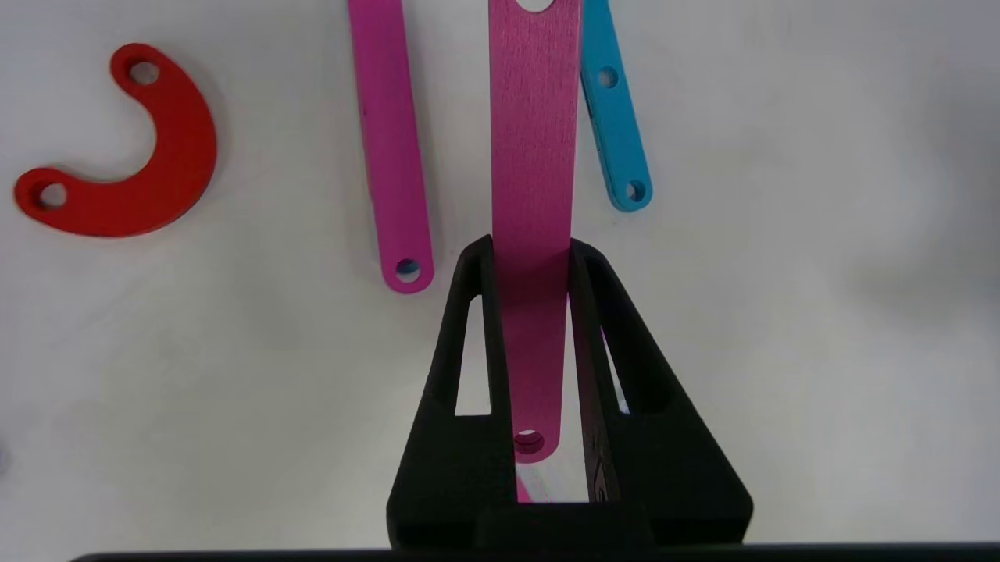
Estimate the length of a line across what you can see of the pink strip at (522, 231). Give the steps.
Actual size ≈ 1.8 cm
Opposite edges: (492, 231), (570, 231)
Apparent size = 570 − 492 = 78 px
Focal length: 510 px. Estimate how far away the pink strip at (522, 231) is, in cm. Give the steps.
Distance from the camera = focal length × actual size ÷ apparent size = 510 × 1.8 ÷ 78 = 11.8 cm
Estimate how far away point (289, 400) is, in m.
0.190
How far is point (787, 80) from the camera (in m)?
0.255
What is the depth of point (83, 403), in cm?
17.2
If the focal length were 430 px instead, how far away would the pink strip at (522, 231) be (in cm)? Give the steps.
Distance from the camera = focal length × actual size ÷ apparent size = 430 × 1.8 ÷ 78 = 9.9 cm
